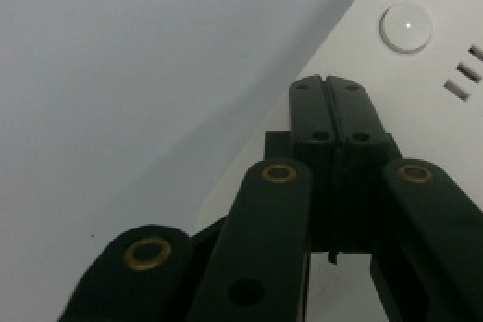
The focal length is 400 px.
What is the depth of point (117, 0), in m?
0.149
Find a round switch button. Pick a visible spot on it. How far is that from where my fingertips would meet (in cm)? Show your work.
Where the fingertips would meet: pixel (332, 136), depth ≈ 11.2 cm
Round switch button: pixel (404, 28), depth ≈ 11.5 cm
Forward = object depth - fingertip depth = 11.5 - 11.2 = 0.3 cm
Right of the fingertips ≈ 2.1 cm
Down from the fingertips ≈ -3.1 cm
Total distance = √(forward² + right² + down²) = √(0.3² + 2.1² + (-3.1)²) = 3.8 cm
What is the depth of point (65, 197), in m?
0.142
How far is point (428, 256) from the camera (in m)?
0.060
